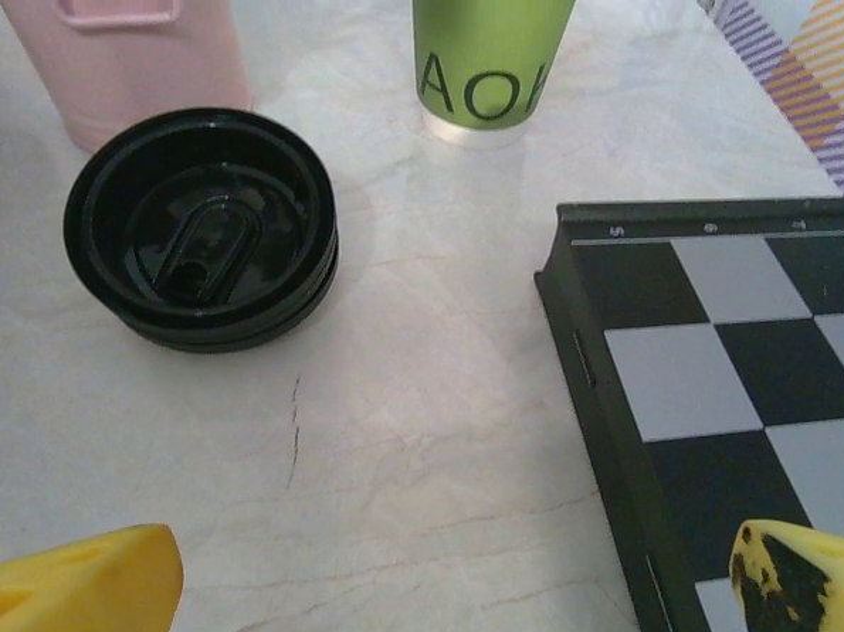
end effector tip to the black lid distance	17 cm.
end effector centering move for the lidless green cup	2 cm to the right, then 8 cm up.
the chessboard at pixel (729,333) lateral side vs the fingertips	Right.
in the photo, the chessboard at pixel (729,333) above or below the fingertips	Above.
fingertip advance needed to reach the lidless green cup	21 cm.
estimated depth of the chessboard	19 cm.
